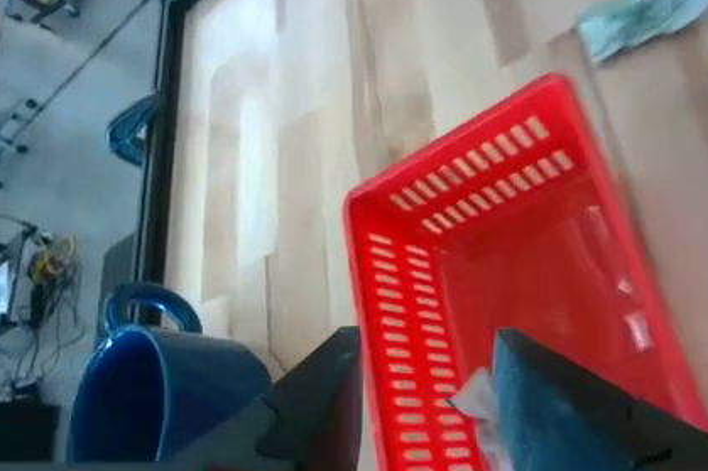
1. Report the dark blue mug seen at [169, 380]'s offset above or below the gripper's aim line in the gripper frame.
Down 8.8 cm.
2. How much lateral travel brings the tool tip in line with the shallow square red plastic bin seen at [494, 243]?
Right 4.4 cm.
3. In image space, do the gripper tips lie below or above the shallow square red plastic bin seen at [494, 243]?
Below.
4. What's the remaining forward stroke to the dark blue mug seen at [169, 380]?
Around 12.5 cm.
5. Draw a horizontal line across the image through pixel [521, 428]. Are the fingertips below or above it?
Above.
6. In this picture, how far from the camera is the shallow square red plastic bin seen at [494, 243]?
Around 26.1 cm.
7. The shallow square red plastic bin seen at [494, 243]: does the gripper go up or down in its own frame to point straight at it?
Down.
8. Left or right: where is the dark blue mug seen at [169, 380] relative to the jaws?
Left.
